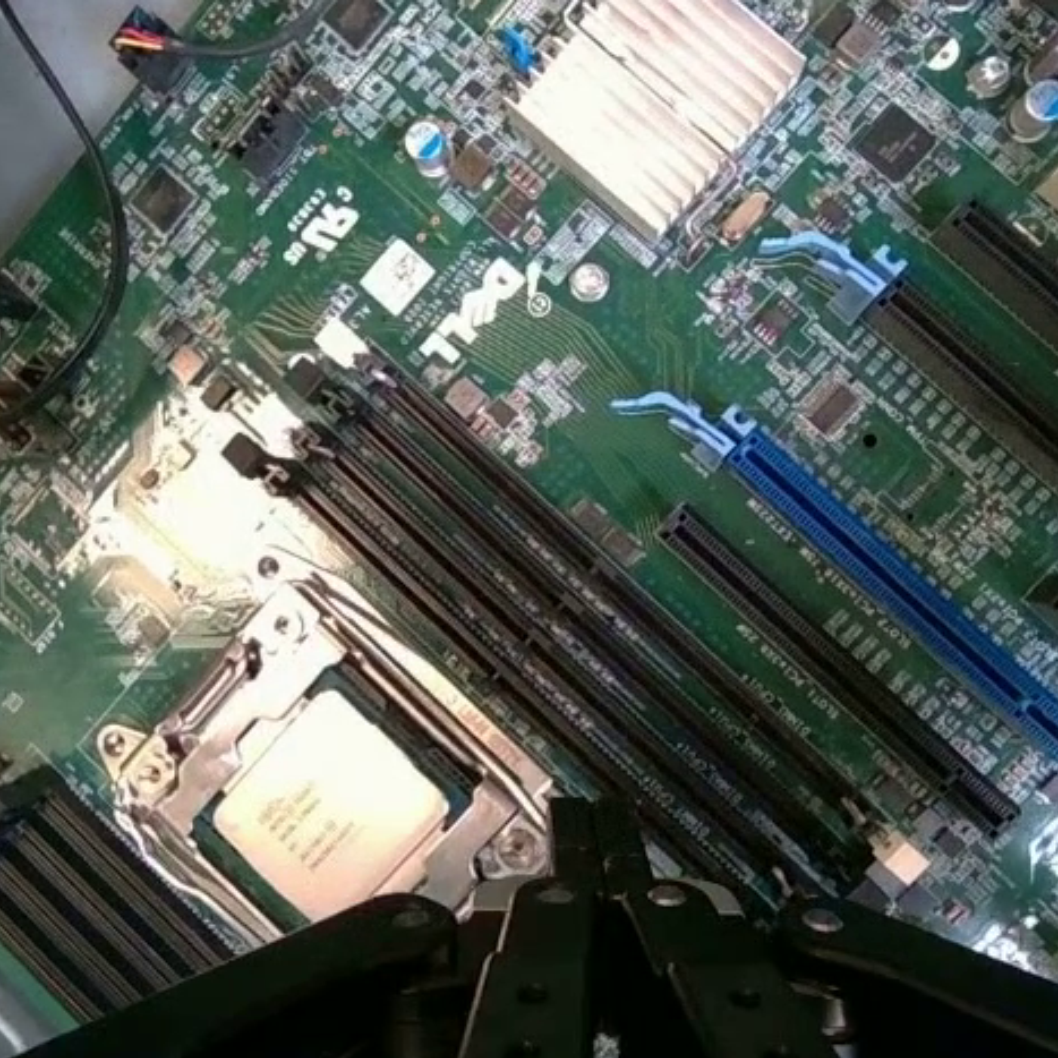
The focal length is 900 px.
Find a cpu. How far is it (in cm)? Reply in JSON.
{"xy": [325, 798], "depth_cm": 18.9}
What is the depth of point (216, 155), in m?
0.195
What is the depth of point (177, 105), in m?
0.195
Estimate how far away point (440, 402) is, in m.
0.189
